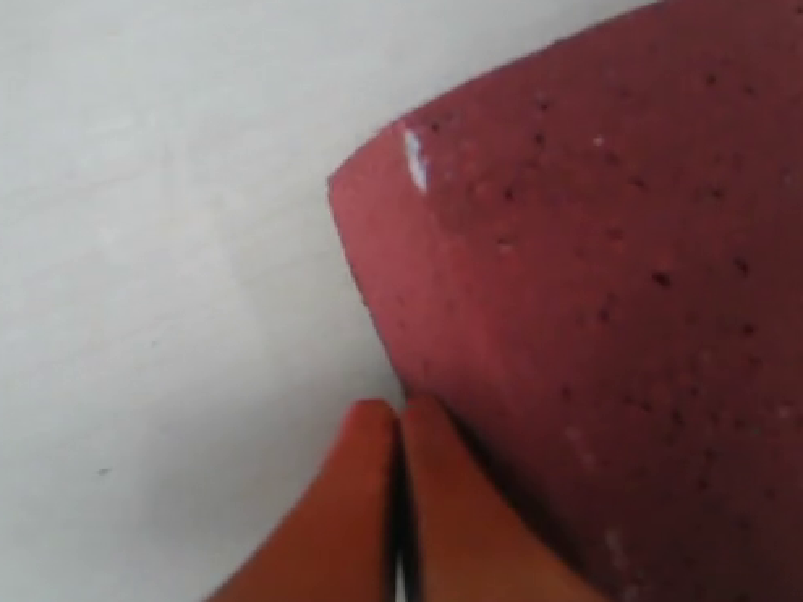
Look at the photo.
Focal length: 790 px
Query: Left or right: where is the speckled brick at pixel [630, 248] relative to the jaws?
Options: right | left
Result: right
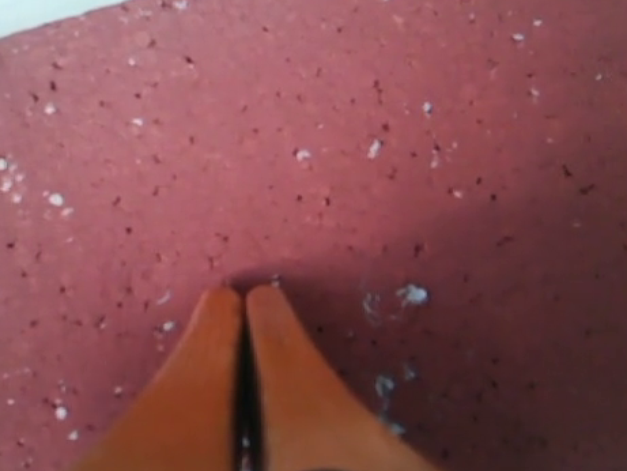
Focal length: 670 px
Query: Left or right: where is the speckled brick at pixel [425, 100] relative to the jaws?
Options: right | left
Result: right
